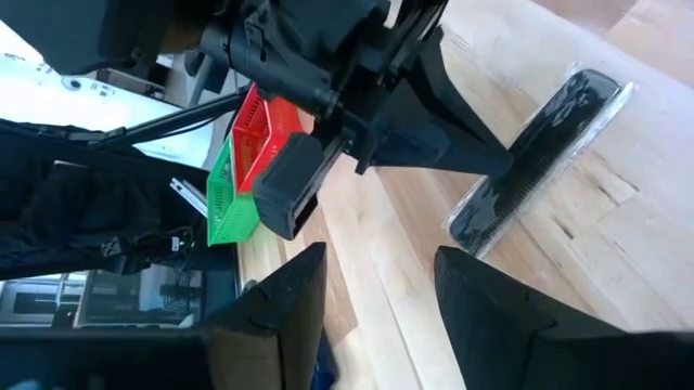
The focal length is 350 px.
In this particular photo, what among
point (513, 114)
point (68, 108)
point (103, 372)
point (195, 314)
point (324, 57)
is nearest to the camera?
point (103, 372)

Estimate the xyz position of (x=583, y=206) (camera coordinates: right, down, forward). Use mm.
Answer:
(124, 5, 184)

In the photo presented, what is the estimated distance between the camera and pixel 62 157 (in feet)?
1.758

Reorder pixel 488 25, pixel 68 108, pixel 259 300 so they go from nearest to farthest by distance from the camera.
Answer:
pixel 259 300 < pixel 488 25 < pixel 68 108

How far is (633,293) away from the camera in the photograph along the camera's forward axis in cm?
16.0

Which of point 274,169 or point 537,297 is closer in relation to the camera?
point 537,297

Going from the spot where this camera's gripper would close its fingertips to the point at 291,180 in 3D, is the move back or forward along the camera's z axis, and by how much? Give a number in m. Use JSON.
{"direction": "forward", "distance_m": 0.031}

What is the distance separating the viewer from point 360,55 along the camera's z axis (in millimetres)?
166

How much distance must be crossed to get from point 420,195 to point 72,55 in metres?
0.227

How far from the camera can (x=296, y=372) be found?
0.233ft

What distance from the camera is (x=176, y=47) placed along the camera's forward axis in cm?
15.5

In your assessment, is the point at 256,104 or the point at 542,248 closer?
the point at 542,248

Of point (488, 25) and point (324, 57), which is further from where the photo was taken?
point (488, 25)

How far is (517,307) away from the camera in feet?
0.216

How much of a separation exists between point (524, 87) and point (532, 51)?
24 millimetres

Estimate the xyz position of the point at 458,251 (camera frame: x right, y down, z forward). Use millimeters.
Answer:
(31, 16, 98)

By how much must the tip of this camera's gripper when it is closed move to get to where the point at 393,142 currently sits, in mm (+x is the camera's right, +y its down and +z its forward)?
(14, -47, 80)

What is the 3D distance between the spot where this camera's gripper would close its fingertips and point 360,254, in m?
0.220

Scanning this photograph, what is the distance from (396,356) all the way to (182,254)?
668 millimetres

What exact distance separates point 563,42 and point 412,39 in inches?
4.07

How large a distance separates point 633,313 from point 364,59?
0.170 meters

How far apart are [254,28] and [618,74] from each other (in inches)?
7.40

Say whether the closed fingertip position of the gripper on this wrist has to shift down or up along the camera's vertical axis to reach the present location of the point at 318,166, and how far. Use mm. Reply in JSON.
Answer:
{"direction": "up", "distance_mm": 31}

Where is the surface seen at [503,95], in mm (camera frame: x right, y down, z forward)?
(106, -68, 238)

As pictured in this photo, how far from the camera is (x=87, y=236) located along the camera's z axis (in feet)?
2.355

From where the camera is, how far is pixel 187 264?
80.9 centimetres

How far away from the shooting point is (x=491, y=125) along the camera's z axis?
241 mm
